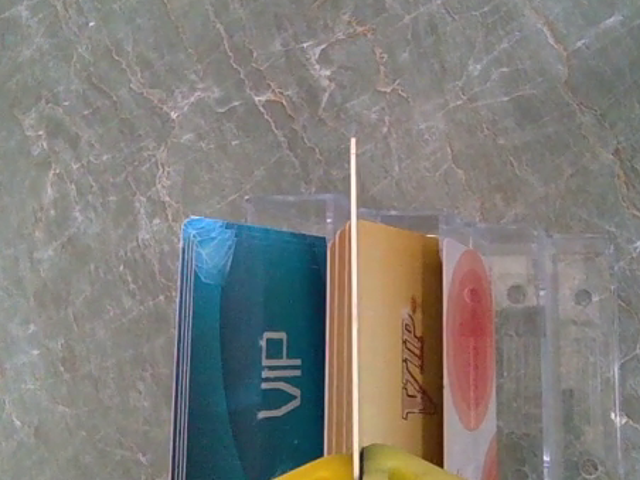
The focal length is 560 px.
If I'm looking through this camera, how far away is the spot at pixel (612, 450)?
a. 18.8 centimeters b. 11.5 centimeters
a
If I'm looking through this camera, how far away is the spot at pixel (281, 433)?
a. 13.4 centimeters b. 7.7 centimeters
a
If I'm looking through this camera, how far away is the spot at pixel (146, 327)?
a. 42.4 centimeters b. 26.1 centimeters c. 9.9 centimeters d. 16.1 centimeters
b
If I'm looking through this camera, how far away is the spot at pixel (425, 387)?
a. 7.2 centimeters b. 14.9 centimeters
b
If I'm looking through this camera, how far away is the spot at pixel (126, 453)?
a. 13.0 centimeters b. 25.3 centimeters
b
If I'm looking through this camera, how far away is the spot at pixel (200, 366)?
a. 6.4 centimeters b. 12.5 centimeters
b
